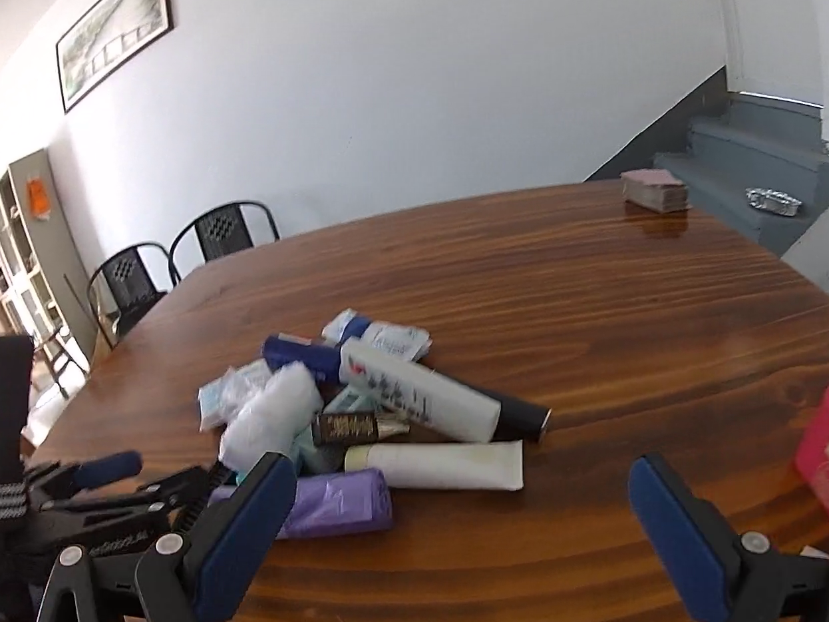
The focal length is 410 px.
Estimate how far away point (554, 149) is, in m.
1.713
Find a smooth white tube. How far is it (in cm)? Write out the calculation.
Location: (408, 465)
Endpoints: (433, 443), (434, 489)
Apparent span = √((434 - 433)² + (489 - 443)²) = 46 px
Physical span ≈ 2.5 cm
Depth = focal length × physical span / apparent span = 410 × 2.5 / 46 = 22.3 cm
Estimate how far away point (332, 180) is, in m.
1.824
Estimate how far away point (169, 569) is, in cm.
5.3
